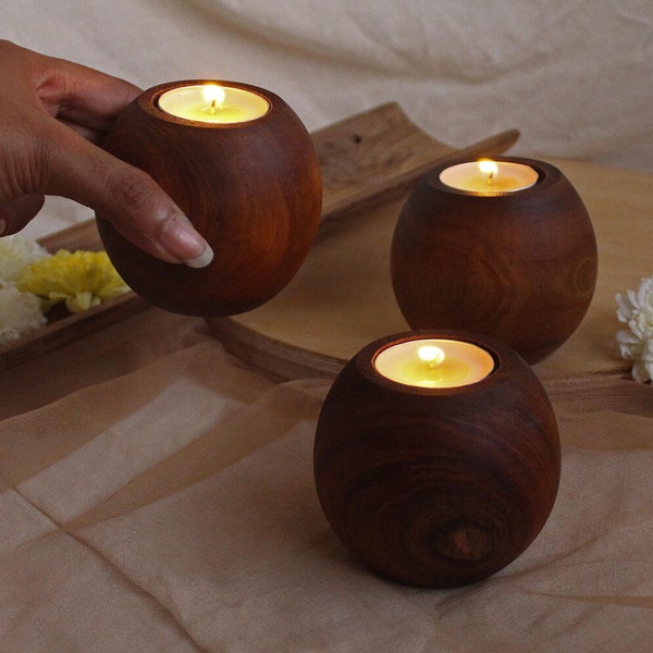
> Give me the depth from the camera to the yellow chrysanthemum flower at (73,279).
approximately 763 mm
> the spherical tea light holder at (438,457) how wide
approximately 77 mm
